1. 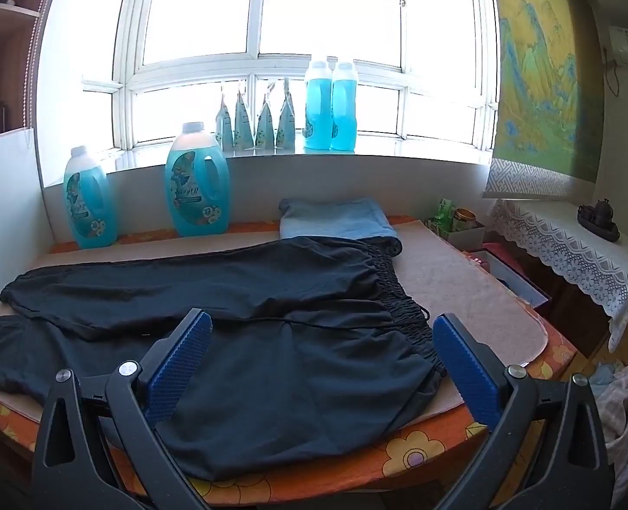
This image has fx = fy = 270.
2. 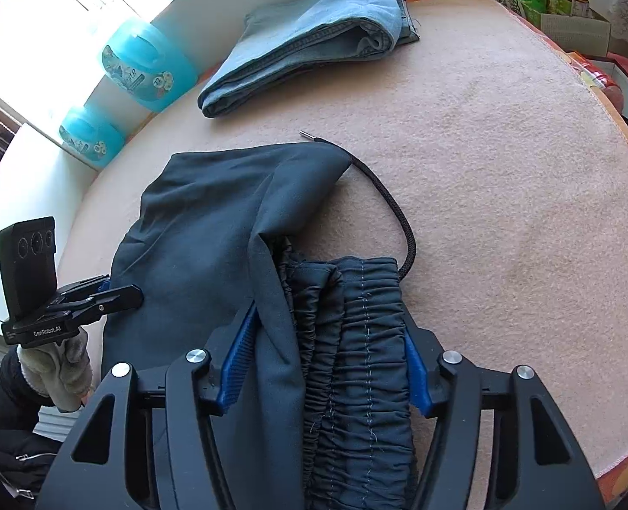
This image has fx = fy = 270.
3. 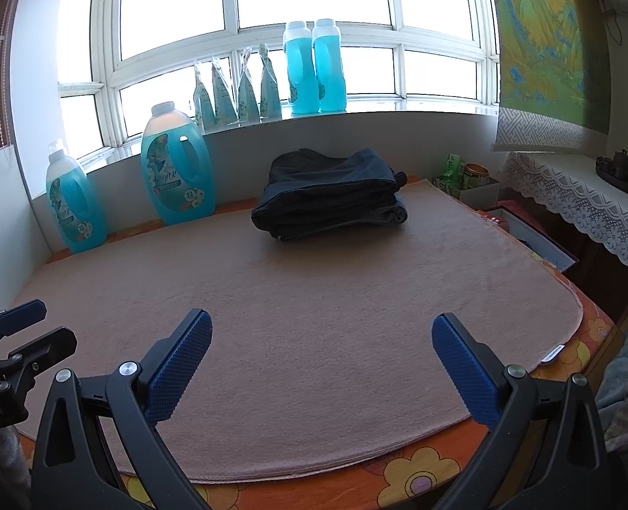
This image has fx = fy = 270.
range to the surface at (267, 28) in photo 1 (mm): 1018
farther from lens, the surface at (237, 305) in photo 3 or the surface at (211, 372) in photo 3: surface at (237, 305) in photo 3
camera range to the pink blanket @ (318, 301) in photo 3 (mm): 332
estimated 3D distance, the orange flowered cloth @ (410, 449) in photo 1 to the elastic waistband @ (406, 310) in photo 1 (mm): 203
